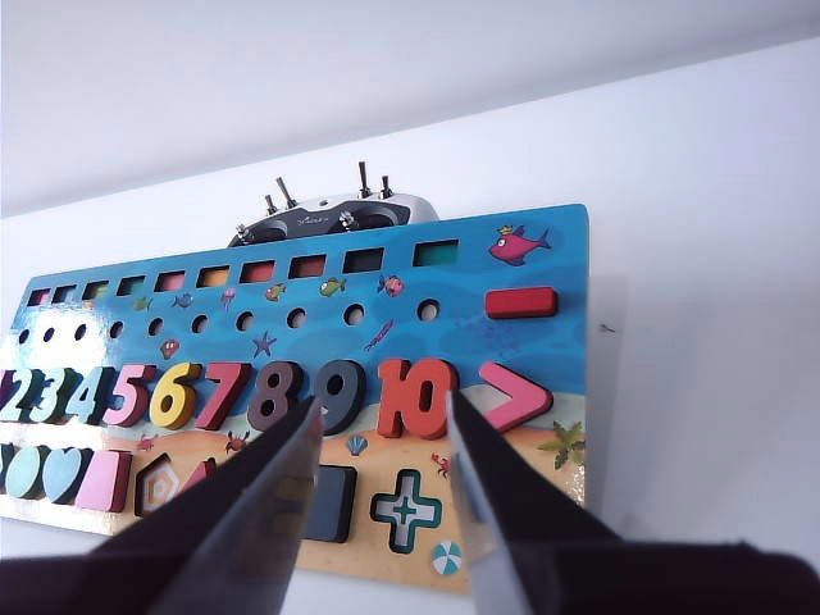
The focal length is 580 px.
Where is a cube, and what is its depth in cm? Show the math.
Position in the image: (329, 501)
Edge pixels: (326, 540), (337, 466)
Apparent size = sqrt((337 - 326)**2 + (540 - 466)**2) = 75 px
Actual size ~ 3.4 cm
Depth = focal length * actual size / apparent size = 580 * 3.4 / 75 = 26.3 cm
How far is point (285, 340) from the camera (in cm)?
33.7
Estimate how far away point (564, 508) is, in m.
0.071
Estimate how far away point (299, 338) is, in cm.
33.3
